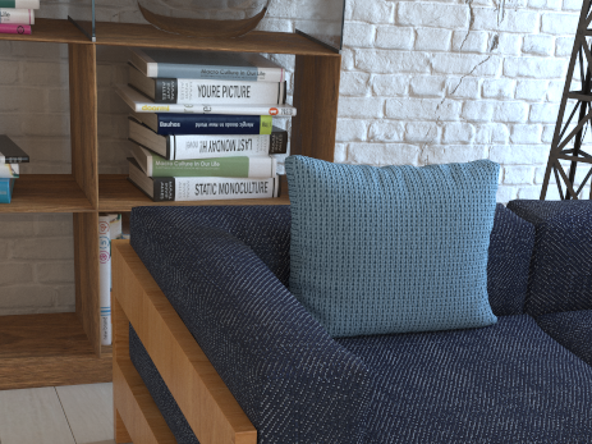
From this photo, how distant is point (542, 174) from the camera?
13.1ft

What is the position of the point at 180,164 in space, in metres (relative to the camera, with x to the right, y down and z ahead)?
(-0.31, -0.15, 3.20)

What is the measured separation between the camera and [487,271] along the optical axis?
2.81 meters

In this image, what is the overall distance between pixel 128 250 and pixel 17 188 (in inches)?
25.3

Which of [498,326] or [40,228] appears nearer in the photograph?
[498,326]

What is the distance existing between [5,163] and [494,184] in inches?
50.4

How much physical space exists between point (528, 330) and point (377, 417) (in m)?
0.68

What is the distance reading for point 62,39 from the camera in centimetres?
296

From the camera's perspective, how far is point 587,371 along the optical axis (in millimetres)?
2513

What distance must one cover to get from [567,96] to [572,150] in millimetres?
217

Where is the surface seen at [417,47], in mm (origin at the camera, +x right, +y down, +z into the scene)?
(394, -546, 3709)

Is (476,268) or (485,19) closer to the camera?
(476,268)

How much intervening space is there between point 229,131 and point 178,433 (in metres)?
1.15

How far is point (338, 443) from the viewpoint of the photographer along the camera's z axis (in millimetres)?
1875

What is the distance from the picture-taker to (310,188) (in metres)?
2.50

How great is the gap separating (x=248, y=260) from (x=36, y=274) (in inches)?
52.7

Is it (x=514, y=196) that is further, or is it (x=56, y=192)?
(x=514, y=196)

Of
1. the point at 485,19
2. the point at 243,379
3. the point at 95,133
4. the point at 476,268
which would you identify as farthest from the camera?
the point at 485,19

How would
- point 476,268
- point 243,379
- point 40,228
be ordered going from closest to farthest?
point 243,379, point 476,268, point 40,228

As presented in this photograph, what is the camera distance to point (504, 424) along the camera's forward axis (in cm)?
218

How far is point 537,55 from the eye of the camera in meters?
3.86

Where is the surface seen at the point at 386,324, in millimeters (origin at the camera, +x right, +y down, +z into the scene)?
(207, 232, 2569)

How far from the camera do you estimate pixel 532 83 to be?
388 cm
